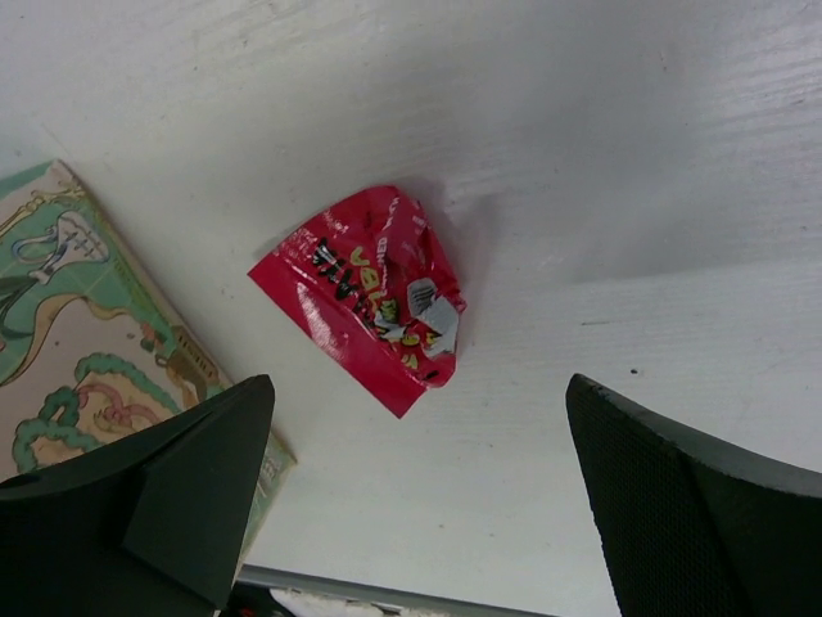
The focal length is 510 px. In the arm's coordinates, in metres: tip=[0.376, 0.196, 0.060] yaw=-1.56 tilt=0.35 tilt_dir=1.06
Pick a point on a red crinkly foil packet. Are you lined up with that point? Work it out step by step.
Red crinkly foil packet: at (364, 279)
Going straight down, the gripper lands at: (444, 315)
Error right in the picture ≈ -0.030 m
Error up in the picture ≈ 0.006 m
Picture right, in the arm's axes = (cos(yaw), sin(yaw)) = (cos(-1.56), sin(-1.56)) = (0.011, -1.000)
Picture up, in the arm's axes = (-sin(yaw), cos(yaw)) = (1.000, 0.011)
Move = error right * picture right + error up * picture up = -0.030 * (0.011, -1.000) + 0.006 * (1.000, 0.011) = (0.006, 0.030) m
Target = tip + move = (0.376, 0.196) + (0.006, 0.030) = (0.382, 0.226) m
Distance to move = sqrt(0.006^2 + 0.030^2) = 0.031 m
Lined up (within 0.02 m)? 0.031 >= 0.02, so no
